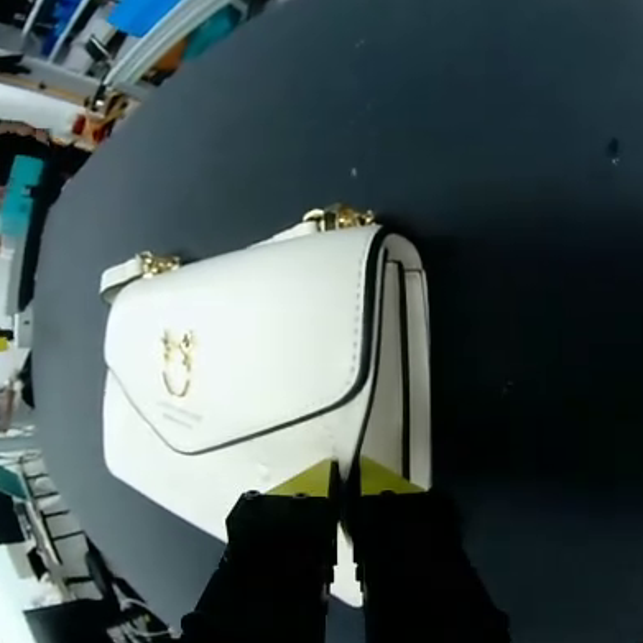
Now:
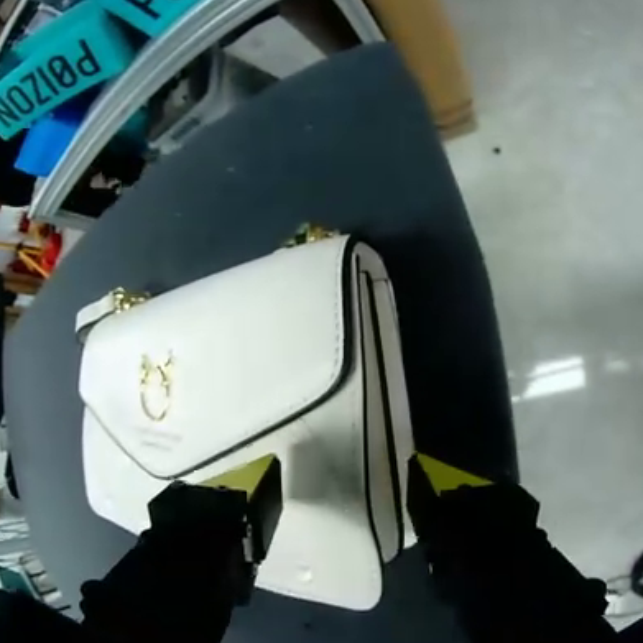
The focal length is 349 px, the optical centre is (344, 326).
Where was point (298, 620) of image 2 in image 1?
[571, 476]
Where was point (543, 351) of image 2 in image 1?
hidden
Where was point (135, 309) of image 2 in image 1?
moved
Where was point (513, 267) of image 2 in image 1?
hidden
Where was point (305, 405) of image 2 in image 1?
moved
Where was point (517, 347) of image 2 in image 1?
hidden
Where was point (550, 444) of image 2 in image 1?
hidden
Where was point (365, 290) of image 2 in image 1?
moved
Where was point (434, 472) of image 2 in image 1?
on the gripper
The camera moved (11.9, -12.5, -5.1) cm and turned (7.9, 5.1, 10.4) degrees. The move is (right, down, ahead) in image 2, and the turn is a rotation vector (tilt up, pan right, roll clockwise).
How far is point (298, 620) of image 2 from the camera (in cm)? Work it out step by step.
Same point in image 1: (571, 476)
Lens distortion: too large to triangulate
Estimated depth ≈ 15.8 cm
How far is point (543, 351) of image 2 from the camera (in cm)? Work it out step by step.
Same point in image 1: hidden, so can't triangulate
Estimated depth ≈ 78.1 cm
